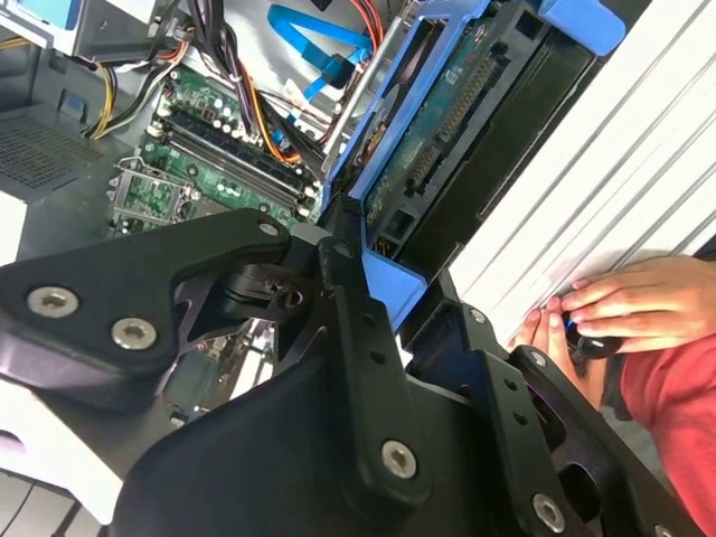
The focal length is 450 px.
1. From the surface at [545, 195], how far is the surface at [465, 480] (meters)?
About 0.419 m
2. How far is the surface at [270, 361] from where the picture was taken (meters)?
About 0.518 m
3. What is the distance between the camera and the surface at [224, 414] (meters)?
About 0.067 m
